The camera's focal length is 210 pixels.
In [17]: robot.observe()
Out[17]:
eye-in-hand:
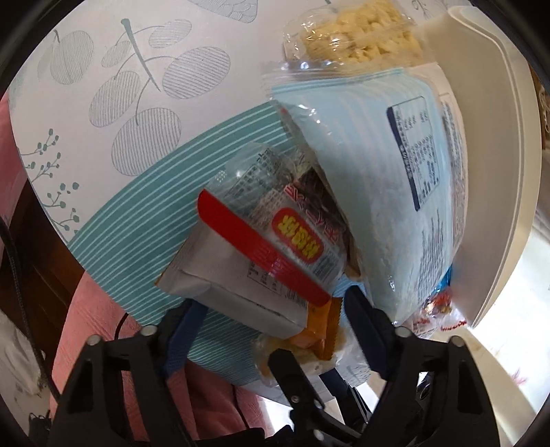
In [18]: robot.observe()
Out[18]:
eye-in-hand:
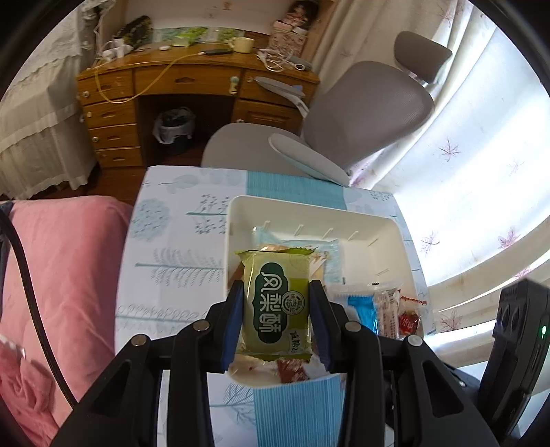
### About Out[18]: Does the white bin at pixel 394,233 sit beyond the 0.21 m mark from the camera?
yes

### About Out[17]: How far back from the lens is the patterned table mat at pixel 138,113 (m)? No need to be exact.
Close to 0.08 m.

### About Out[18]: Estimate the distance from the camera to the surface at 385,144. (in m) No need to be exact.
The depth is 0.47 m.

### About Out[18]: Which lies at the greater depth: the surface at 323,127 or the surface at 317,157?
That would be the surface at 323,127.

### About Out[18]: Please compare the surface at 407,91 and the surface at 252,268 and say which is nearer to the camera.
Closer: the surface at 252,268

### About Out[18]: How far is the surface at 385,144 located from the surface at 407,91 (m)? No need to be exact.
0.20 m

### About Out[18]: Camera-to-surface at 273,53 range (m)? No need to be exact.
Looks like 0.78 m.

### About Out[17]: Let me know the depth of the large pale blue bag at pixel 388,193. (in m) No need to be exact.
It's about 0.07 m away.

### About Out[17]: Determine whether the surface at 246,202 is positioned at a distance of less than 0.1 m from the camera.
yes

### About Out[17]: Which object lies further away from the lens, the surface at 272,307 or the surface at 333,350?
The more distant is the surface at 333,350.

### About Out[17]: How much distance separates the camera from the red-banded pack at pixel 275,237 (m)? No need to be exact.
0.08 m.

